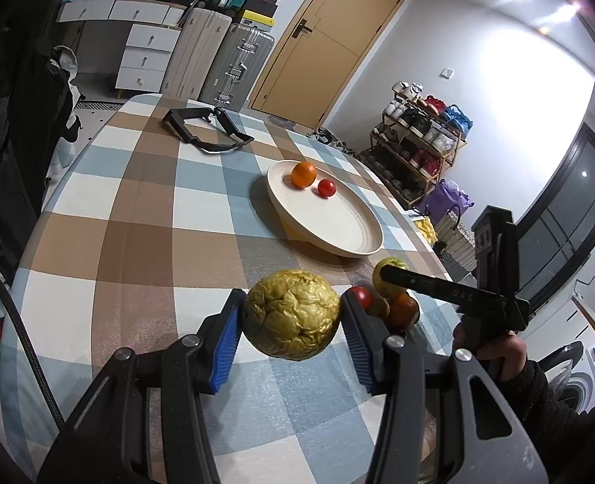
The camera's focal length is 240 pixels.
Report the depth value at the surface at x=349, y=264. approximately 306 millimetres
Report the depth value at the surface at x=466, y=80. approximately 1221 millimetres
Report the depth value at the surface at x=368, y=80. approximately 2020 millimetres
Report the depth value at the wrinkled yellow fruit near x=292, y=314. approximately 93 millimetres
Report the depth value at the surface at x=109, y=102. approximately 1006 millimetres
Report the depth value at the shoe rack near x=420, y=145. approximately 1512 millimetres
